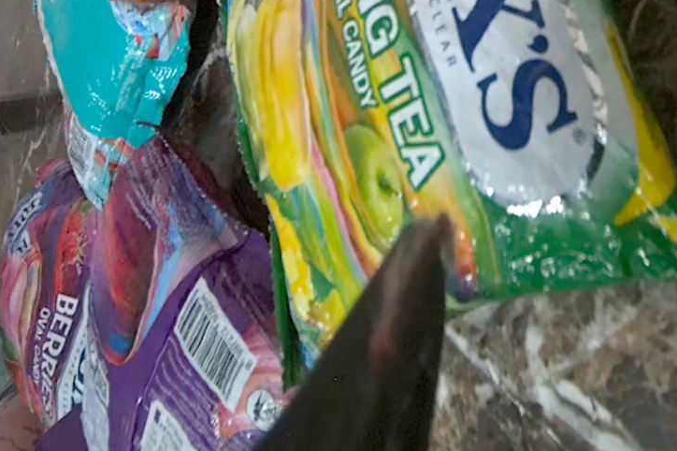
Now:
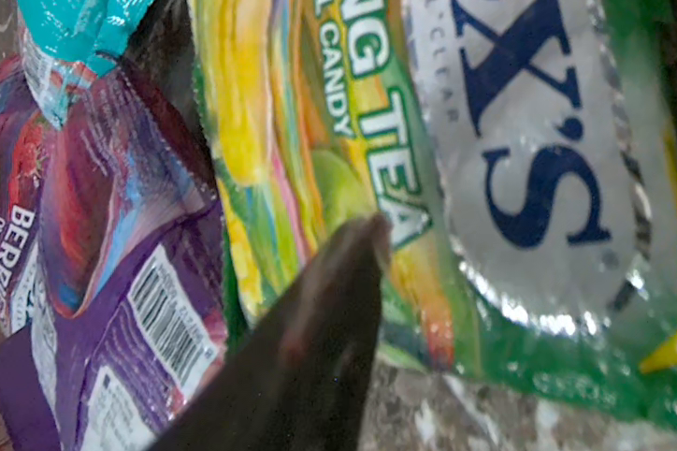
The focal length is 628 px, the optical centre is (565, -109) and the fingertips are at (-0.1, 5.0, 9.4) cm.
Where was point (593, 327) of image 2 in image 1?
[576, 198]
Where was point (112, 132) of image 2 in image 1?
[154, 190]
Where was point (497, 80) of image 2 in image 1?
[482, 24]
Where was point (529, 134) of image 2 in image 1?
[509, 57]
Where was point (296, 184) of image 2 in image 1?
[334, 167]
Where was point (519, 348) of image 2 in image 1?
[525, 240]
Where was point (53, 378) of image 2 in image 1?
[106, 433]
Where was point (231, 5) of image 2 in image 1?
[268, 40]
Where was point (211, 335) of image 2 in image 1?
[250, 347]
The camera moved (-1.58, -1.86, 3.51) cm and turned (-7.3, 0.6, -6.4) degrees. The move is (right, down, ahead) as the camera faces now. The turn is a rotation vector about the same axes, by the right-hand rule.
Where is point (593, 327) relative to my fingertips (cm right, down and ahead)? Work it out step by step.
Same point in image 1: (576, 198)
Lens distortion: small
With the camera's turn undone = (576, 198) rotated by (7.3, -0.6, 6.4) degrees = (541, 103)
Parallax in y = 103 - 327 = -224 px
Pixels from centre = 103 - (-109) = 212 px
Depth = (focal length * move down - pixels from centre * move ahead) / parallax = (628 * (-1.86) - 212 * 3.51) / (-224) = (-1168.08 - 744.12) / (-224) = -1912.2 / (-224) = 8.5 cm
Right of the camera ~ 0.4 cm
Down from the camera ~ 5.6 cm
From the fingertips = (right, down, depth) - fingertips = (0.4, 5.6, 8.5) - (-0.1, 5.0, 9.4) = (0.5, 0.6, -0.9) cm
Would the fingertips close on that exact spot? yes
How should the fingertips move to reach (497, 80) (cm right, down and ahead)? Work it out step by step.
Same point in image 1: (482, 24)
Lens distortion: small
With the camera's turn undone = (482, 24) rotated by (7.3, -0.6, 6.4) degrees = (467, -68)
Parallax in y = -68 - 80 = -148 px
Pixels from centre = -68 - (-109) = 41 px
Depth = (focal length * move down - pixels from centre * move ahead) / parallax = (628 * (-1.86) - 41 * 3.51) / (-148) = (-1168.08 - 143.91) / (-148) = -1311.99 / (-148) = 8.9 cm
Right of the camera ~ -0.9 cm
Down from the camera ~ 2.5 cm
From the fingertips = (right, down, depth) - fingertips = (-0.9, 2.5, 8.9) - (-0.1, 5.0, 9.4) = (-0.8, -2.5, -0.5) cm
Would the fingertips close on that exact spot? no
